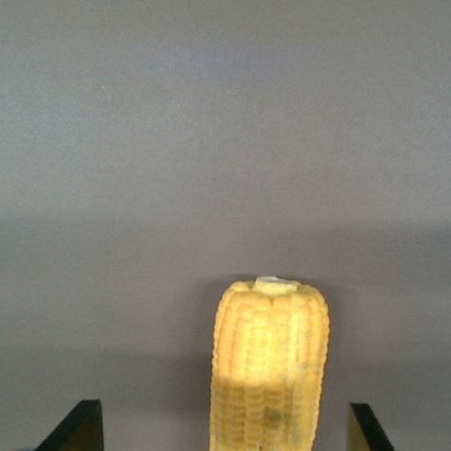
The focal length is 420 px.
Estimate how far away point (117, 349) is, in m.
0.222
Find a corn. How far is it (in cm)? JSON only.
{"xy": [271, 318], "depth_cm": 17.1}
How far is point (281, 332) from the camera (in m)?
0.170
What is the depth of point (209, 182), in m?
0.202
